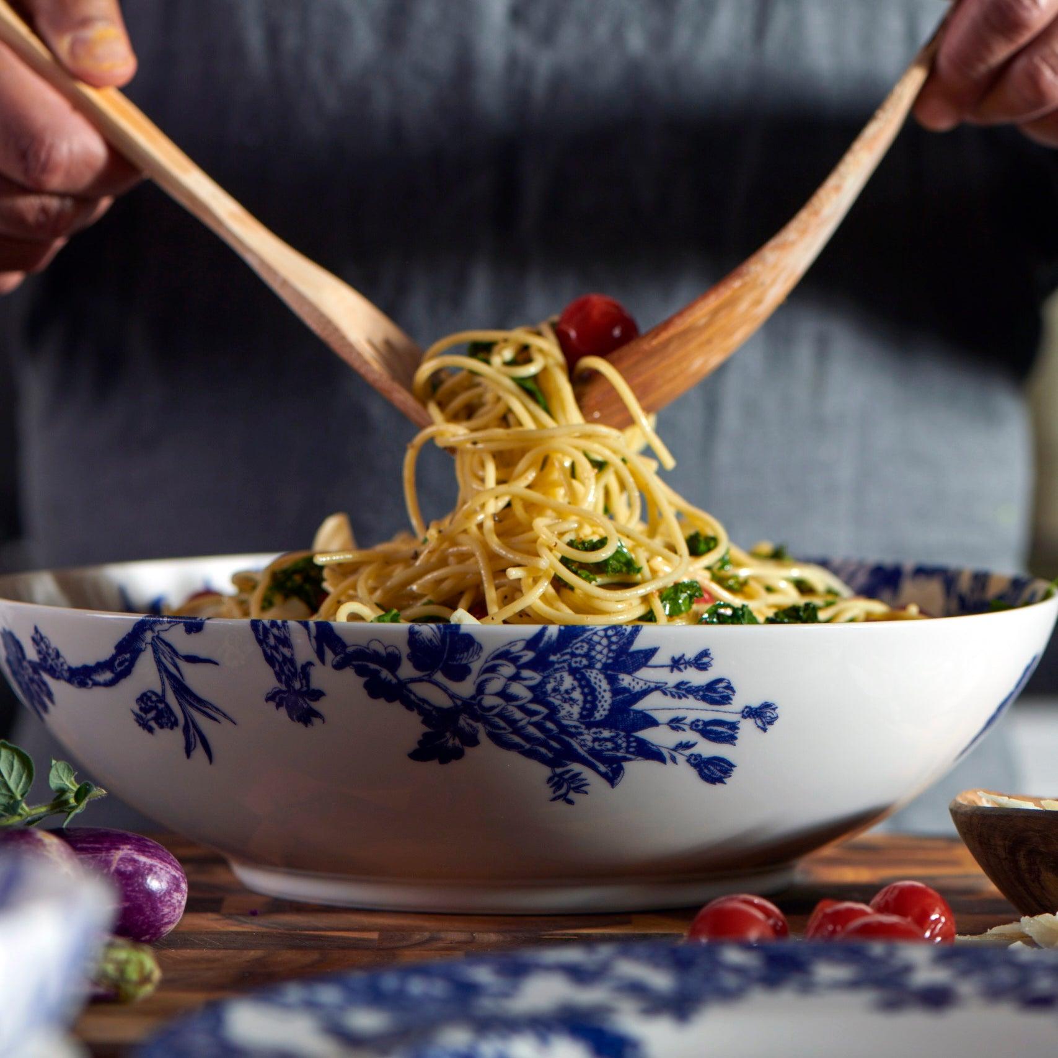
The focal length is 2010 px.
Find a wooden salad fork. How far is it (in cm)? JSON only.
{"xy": [752, 278], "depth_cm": 69.3}
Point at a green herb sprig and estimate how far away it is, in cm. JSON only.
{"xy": [602, 566], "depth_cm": 66.3}
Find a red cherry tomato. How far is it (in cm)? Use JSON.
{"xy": [881, 929], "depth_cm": 50.9}
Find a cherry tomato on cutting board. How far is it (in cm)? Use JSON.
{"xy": [739, 920], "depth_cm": 52.0}
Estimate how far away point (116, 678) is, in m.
0.579
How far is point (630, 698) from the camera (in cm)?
54.7
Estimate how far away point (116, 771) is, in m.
0.601
